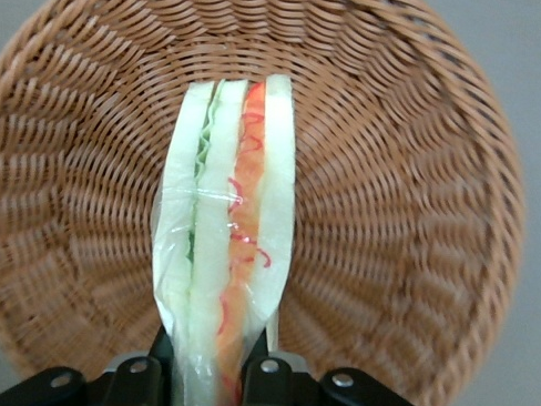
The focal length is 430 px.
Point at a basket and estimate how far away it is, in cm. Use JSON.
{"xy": [424, 190], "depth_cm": 24.5}
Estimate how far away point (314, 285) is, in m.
0.269
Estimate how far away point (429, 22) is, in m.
0.192
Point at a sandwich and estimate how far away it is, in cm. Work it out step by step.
Pixel: (224, 245)
Opposite edges: (153, 263), (289, 266)
Size in the image = √((289 − 153)² + (266 − 263)²) = 136 px
Actual size ≈ 4.6 cm
Depth = focal length × actual size / size in the image = 430 × 4.6 / 136 = 14.5 cm
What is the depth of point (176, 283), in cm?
14.0
